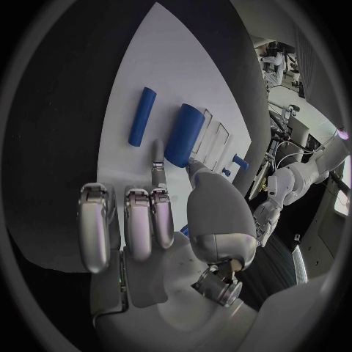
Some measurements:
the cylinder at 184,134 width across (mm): 31
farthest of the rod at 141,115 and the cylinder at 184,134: cylinder
